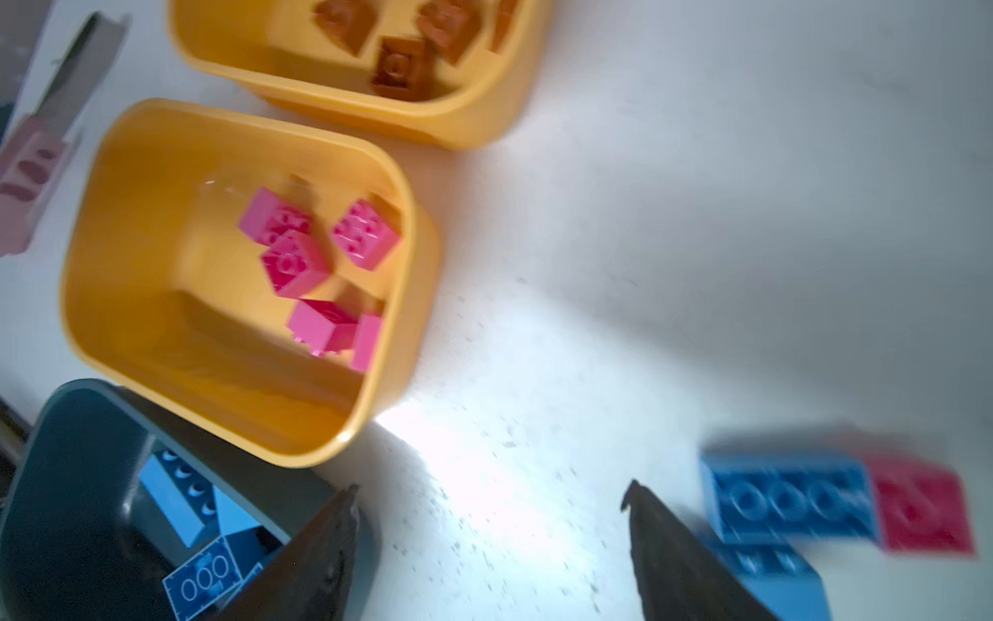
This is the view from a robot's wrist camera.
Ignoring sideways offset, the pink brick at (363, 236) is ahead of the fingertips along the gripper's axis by 15.8 centimetres.
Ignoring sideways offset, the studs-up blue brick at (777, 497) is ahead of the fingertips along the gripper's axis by 4.9 centimetres.
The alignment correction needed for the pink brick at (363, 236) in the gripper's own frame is 8.6 centimetres left and 2.5 centimetres up.
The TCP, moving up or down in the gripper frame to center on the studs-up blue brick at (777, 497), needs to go 6.2 centimetres down.
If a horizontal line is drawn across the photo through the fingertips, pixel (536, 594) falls below it.
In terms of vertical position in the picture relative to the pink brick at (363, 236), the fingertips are further down.
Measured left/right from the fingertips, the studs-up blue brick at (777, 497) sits 13.5 centimetres right.
